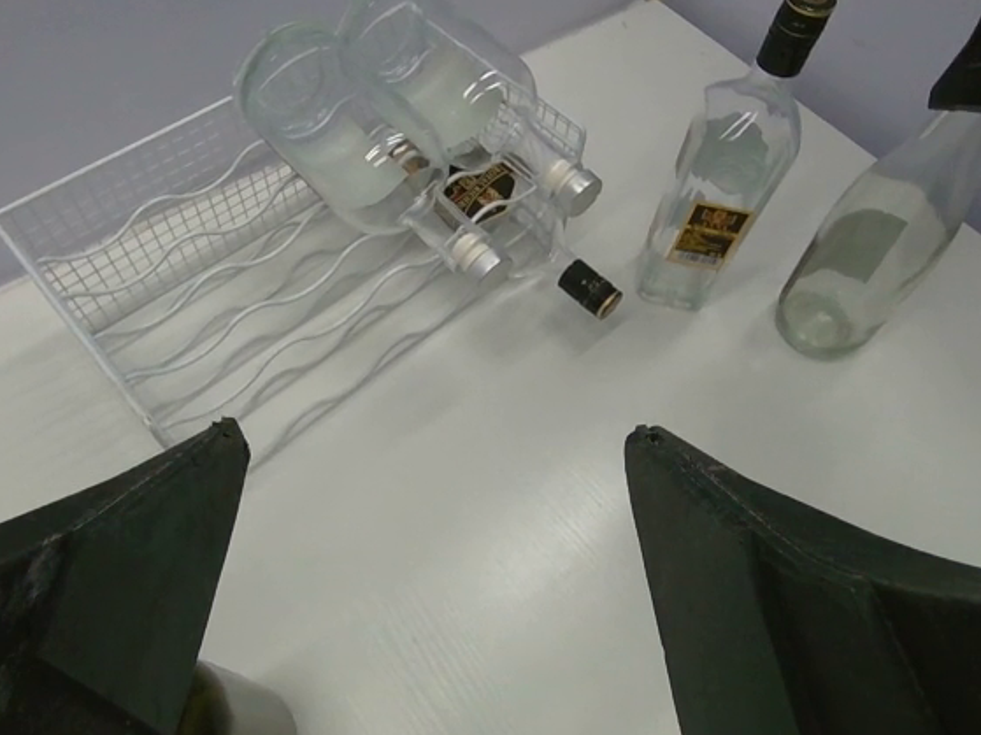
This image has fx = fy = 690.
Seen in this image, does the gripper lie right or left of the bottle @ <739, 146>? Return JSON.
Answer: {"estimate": "left"}
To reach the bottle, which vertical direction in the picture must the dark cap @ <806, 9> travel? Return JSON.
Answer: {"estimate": "down"}
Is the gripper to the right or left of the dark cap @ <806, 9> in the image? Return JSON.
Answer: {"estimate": "left"}
